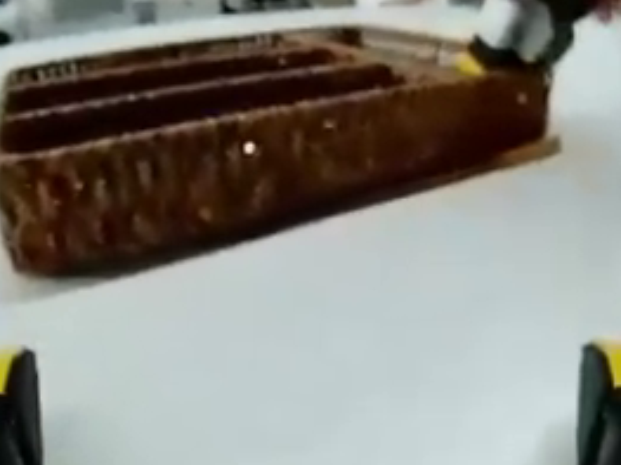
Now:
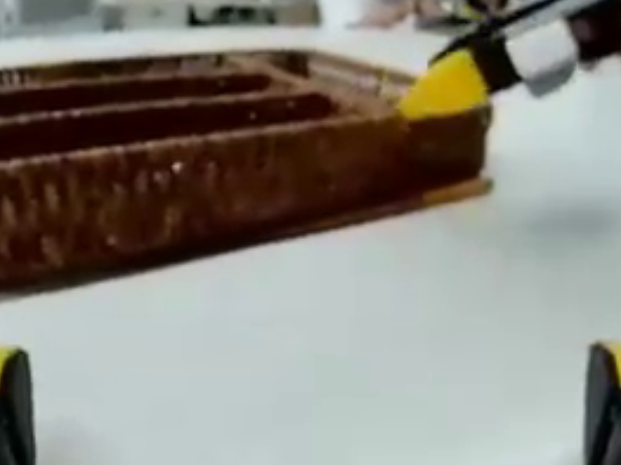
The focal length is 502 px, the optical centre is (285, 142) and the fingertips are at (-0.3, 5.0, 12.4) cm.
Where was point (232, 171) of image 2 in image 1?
[318, 139]
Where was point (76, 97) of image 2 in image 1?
[145, 81]
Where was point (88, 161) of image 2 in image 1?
[180, 135]
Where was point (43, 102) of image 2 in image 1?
[113, 87]
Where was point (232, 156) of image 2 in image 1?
[318, 125]
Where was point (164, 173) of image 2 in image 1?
[253, 144]
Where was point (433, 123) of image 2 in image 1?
[501, 85]
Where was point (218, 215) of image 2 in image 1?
[307, 184]
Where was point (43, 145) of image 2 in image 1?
[119, 127]
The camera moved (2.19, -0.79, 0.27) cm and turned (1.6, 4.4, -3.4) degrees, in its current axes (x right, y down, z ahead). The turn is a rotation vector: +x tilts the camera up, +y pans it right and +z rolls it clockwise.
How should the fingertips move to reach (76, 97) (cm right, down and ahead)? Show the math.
In image 1: (145, 81)
Lens distortion: too large to triangulate
Estimated depth ≈ 33.2 cm
Right of the camera ≈ -14.8 cm
Down from the camera ≈ -3.1 cm
Offset = (right, down, depth) - fingertips = (-14.8, -3.1, 33.2) - (-0.3, 5.0, 12.4) = (-14.5, -8.1, 20.8) cm
Would the fingertips close on that exact spot? no
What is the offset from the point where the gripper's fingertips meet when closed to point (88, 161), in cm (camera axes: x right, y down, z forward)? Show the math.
In image 1: (180, 135)
Lens distortion: too large to triangulate
Estimated depth ≈ 18.4 cm
Right of the camera ≈ -7.7 cm
Down from the camera ≈ 0.8 cm
Offset = (right, down, depth) - fingertips = (-7.7, 0.8, 18.4) - (-0.3, 5.0, 12.4) = (-7.4, -4.2, 6.0) cm
Would the fingertips close on that exact spot? no
